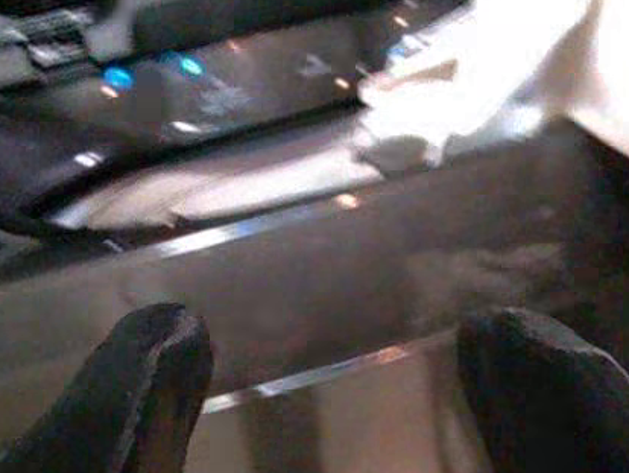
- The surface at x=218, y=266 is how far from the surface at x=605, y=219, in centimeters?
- Approximately 12.5 centimeters.
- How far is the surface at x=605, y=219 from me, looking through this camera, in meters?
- Somewhere near 0.203 meters.
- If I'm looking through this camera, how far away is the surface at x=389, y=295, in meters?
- It's about 0.196 meters away.
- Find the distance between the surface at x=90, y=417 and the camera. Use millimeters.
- Roughly 65 millimeters.
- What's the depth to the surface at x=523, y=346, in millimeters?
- The camera is 85 millimeters from the surface at x=523, y=346.
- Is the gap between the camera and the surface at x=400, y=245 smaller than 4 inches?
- No.
